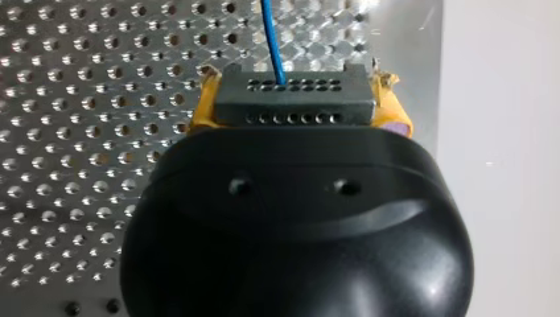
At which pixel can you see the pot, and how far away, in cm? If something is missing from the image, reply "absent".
absent

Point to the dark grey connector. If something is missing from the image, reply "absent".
[291, 97]

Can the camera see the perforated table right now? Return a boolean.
true

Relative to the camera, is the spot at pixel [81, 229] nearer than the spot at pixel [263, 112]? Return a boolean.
false

